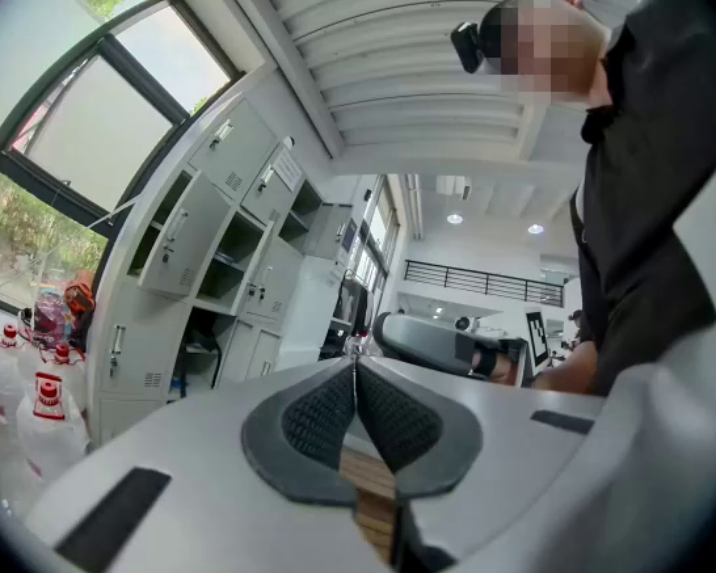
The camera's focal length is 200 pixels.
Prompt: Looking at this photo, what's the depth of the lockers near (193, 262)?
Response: 24.8 inches

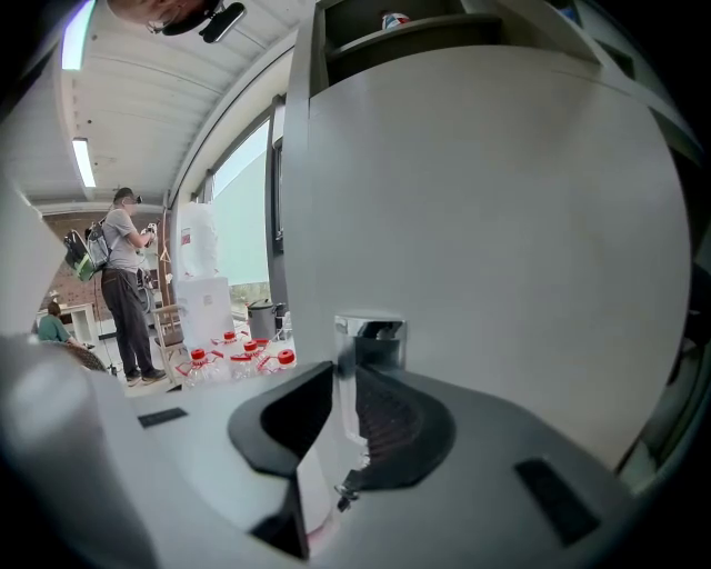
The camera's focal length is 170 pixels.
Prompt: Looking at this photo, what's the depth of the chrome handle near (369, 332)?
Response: 3.9 inches

